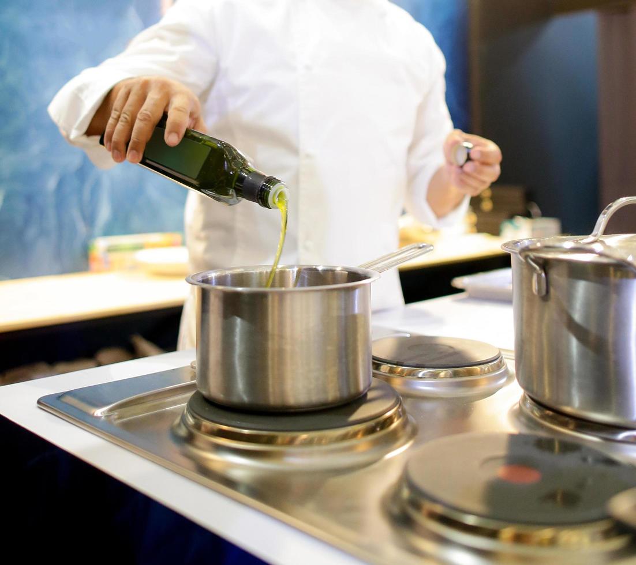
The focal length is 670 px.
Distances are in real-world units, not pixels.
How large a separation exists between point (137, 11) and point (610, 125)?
265 centimetres

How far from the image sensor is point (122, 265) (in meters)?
2.52

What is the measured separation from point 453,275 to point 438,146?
1.22 meters

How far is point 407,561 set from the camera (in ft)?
1.31

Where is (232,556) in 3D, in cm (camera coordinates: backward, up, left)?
(-45, -18, 6)

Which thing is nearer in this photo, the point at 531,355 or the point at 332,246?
the point at 531,355

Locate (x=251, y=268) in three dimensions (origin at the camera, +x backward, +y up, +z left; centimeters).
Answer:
(-76, 2, 8)

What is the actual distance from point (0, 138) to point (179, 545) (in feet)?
7.27

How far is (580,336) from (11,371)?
5.19 ft

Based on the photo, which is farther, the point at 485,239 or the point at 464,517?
the point at 485,239

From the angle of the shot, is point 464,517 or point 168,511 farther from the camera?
point 168,511

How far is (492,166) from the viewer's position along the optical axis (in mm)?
1350

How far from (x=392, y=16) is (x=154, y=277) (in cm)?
122

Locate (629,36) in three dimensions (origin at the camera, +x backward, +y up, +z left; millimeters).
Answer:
(-3727, 1362, -1723)

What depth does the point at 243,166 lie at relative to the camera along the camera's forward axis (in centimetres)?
91

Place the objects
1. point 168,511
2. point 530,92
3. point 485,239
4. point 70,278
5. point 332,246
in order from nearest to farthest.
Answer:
point 168,511 → point 332,246 → point 70,278 → point 485,239 → point 530,92

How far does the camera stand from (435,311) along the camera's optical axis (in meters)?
1.34

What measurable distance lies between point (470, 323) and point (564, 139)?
3.27 meters

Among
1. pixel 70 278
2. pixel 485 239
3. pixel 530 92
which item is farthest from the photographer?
pixel 530 92

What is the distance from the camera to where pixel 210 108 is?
153cm

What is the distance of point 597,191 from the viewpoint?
4.02 m

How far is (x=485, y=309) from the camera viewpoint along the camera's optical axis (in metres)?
1.35

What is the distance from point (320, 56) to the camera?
1510mm
